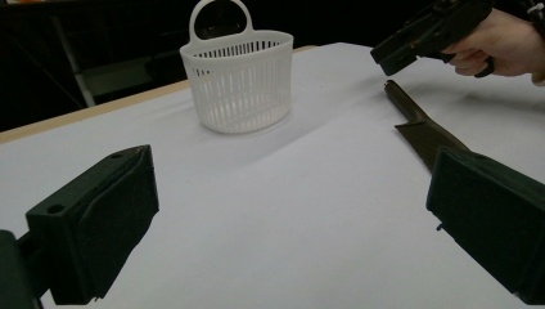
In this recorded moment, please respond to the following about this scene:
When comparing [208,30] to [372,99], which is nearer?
[372,99]

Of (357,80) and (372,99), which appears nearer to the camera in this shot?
(372,99)

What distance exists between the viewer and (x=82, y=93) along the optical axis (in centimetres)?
142.8

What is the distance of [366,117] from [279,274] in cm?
25.3

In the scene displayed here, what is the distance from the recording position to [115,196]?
6.9 centimetres

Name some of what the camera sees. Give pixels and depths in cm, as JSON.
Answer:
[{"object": "basket", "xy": [238, 83], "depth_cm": 29.9}, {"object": "utensil", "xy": [424, 131], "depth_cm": 31.2}]

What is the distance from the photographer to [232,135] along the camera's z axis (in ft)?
1.104

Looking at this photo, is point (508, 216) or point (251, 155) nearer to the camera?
point (508, 216)

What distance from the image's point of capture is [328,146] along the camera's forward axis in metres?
0.310

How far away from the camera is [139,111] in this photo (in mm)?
406

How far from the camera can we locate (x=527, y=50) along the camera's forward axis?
325mm

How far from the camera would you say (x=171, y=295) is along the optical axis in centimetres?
17.2

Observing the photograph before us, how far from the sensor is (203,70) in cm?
29.5

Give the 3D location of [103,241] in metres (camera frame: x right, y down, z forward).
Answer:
(-0.040, 0.021, 0.065)

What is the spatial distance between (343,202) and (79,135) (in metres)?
0.332

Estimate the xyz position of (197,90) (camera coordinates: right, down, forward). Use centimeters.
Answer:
(-8.4, -7.2, 31.7)

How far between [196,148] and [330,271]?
0.655 feet

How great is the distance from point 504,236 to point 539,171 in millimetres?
275
